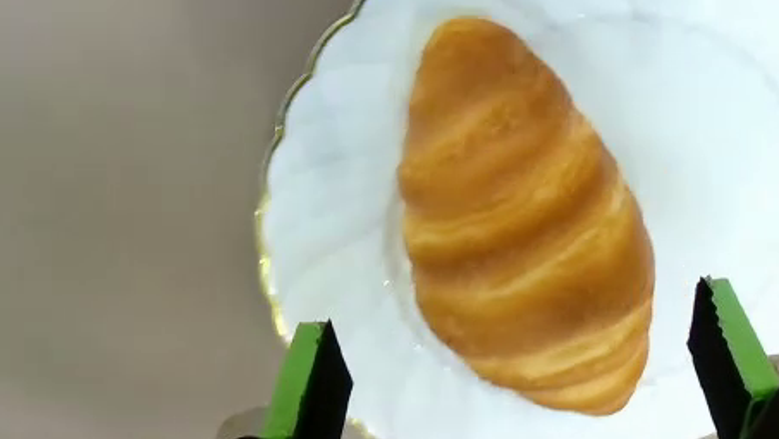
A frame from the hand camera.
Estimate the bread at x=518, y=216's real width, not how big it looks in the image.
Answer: 6.5cm, roughly.
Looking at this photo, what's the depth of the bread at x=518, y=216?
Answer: Around 15.0cm.
